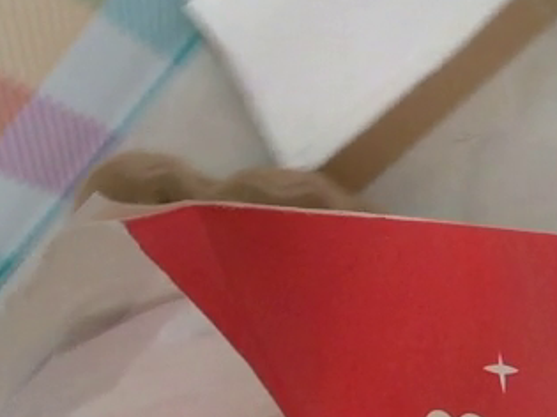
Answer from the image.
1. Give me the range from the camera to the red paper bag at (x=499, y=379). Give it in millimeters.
139 millimeters
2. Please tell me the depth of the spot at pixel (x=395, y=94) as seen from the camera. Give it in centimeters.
45.3 centimeters
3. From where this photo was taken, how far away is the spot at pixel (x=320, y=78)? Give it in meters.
0.488 meters
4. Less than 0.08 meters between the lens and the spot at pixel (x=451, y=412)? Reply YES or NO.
NO
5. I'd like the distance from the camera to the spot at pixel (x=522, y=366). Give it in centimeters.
14.8 centimeters
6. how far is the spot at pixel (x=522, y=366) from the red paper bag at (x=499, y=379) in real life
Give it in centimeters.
1.2 centimeters
